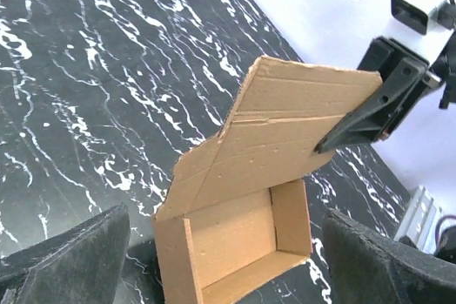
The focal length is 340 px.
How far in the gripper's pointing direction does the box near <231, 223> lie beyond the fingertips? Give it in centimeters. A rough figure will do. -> Close to 12 cm.
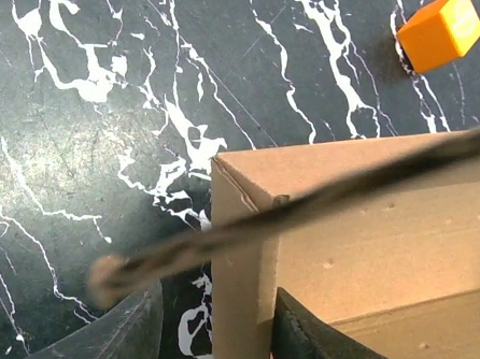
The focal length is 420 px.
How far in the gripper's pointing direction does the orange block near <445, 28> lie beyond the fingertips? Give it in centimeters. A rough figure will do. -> Close to 15 cm.
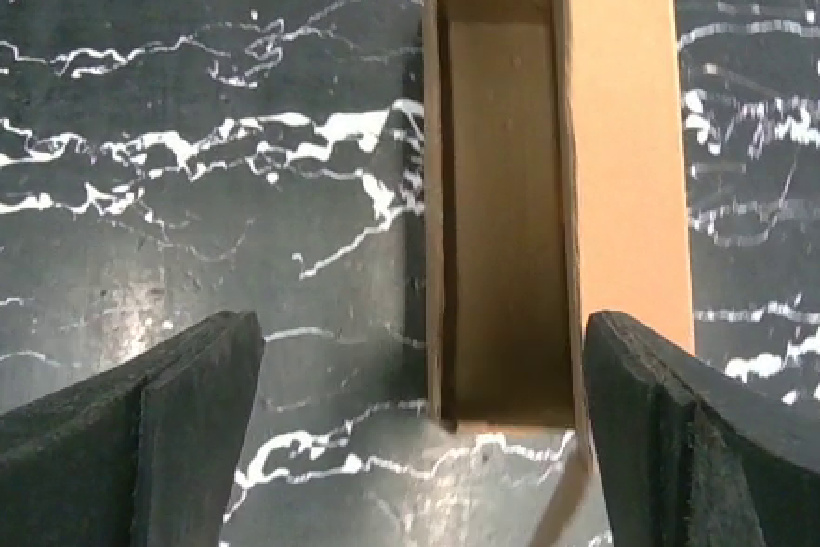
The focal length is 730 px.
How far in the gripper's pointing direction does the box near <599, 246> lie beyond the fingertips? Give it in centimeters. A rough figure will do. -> Close to 5 cm.
